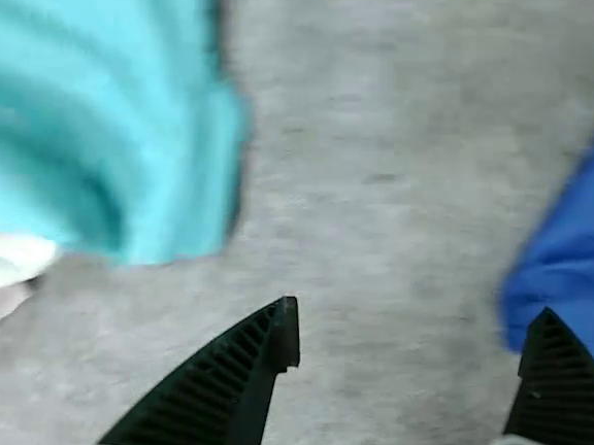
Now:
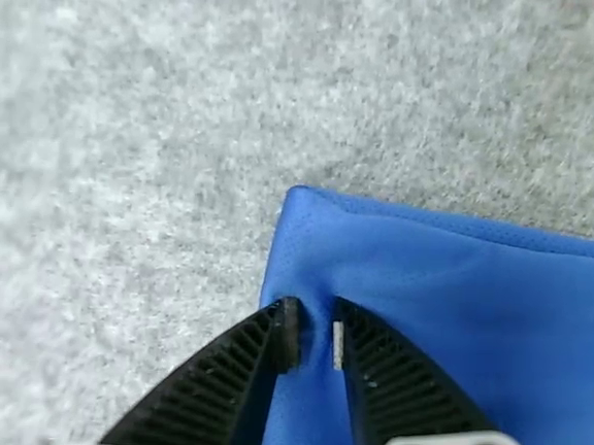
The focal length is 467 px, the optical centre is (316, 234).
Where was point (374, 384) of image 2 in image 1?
on the gripper
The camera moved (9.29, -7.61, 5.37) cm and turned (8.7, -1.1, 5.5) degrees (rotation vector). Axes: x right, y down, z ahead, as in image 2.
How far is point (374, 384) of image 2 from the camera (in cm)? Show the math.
Match in image 1: it moves with the camera, so can't triangulate
Depth by eye ≈ 9.4 cm
